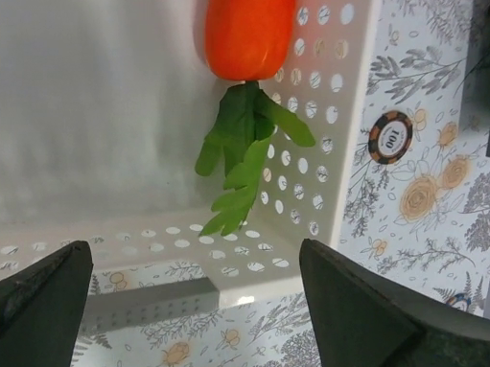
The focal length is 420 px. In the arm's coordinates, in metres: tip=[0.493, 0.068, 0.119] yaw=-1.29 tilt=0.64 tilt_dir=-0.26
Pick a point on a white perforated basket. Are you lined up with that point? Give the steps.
White perforated basket: pixel (5, 92)
Going straight down, the gripper lands at: (131, 174)
Error right in the image ≈ -0.061 m
Error up in the image ≈ 0.050 m
Image right, in the arm's axes = (cos(yaw), sin(yaw)) = (cos(-1.29), sin(-1.29)) = (0.277, -0.961)
Image up, in the arm's axes = (-sin(yaw), cos(yaw)) = (0.961, 0.277)
Move = error right * image right + error up * image up = -0.061 * (0.277, -0.961) + 0.050 * (0.961, 0.277) = (0.031, 0.072) m
Goal = tip + move = (0.493, 0.068) + (0.031, 0.072) = (0.524, 0.140) m
Distance to move = sqrt(0.031^2 + 0.072^2) = 0.078 m
Lined up (within 0.02 m)? 0.078 >= 0.02, so no
